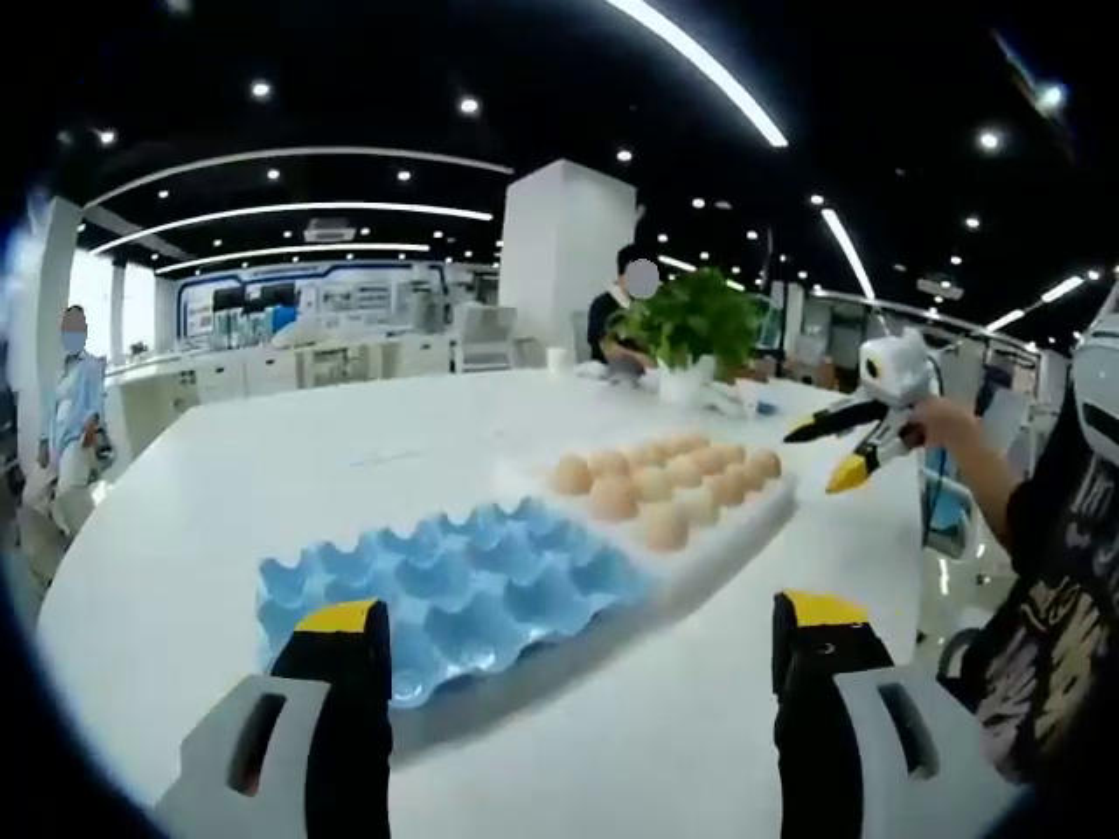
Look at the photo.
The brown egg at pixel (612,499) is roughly 0.040 m across.
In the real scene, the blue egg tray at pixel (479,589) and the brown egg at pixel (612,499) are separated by 0.140 m, point to point.
